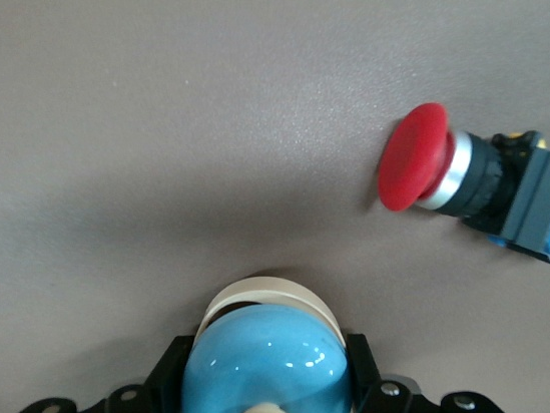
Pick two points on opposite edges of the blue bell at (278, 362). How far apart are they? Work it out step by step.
Actual span ≈ 5.3 cm
Edge pixels: (186, 362), (348, 362)
Span in the image = 348 − 186 = 162 px
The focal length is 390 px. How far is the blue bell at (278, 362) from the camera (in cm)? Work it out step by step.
Depth = focal length × actual span ÷ span in the image = 390 × 5.3 ÷ 162 = 12.8 cm
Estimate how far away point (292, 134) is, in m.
0.148
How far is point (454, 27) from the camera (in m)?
0.145
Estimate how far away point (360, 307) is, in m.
0.157
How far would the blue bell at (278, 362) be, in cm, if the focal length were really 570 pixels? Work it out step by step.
Depth = focal length × actual span ÷ span in the image = 570 × 5.3 ÷ 162 = 18.6 cm
